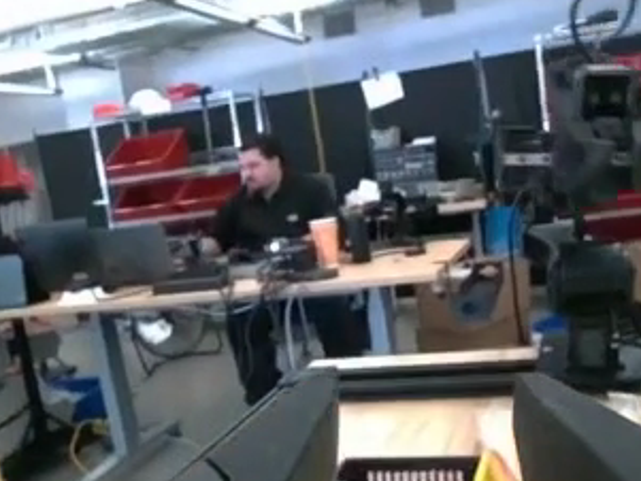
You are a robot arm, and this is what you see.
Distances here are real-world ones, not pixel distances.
Q1. Next, the distance between pixel x=299, y=141 and pixel x=56, y=52. Reply in plain English.
A1. A string stretched from pixel x=299, y=141 to pixel x=56, y=52 would measure 219 centimeters.

Q2. Check whether the distance from the camera to pixel x=299, y=141 exceeds 400 centimeters. Reply YES or NO.
A2. YES

Q3. How far from pixel x=290, y=118 is pixel x=418, y=309? Reply in plain English.
A3. Measured in 3D, the distance from pixel x=418, y=309 to pixel x=290, y=118 is 292 centimeters.

Q4. need distance pixel x=348, y=258 to pixel x=122, y=477
Reply in plain English.
A4. Measured point to point, pixel x=348, y=258 and pixel x=122, y=477 are 140 centimeters apart.

Q5. From the camera, how far is pixel x=290, y=118? Reply in plain English.
A5. The range from the camera to pixel x=290, y=118 is 526 centimeters.

Q6. Guess how far pixel x=348, y=258 is from the lens. Reply in plain English.
A6. The camera depth at pixel x=348, y=258 is 254 centimeters.

Q7. Which has the lower depth value, pixel x=122, y=477 or pixel x=444, y=75? Reply in plain English.
A7. When pixel x=122, y=477 and pixel x=444, y=75 are compared by distance to the camera, the closer is pixel x=122, y=477.

Q8. Along the viewing direction, how far away is pixel x=56, y=52? Reply in plain English.
A8. The distance between the lens and pixel x=56, y=52 is 579 centimeters.

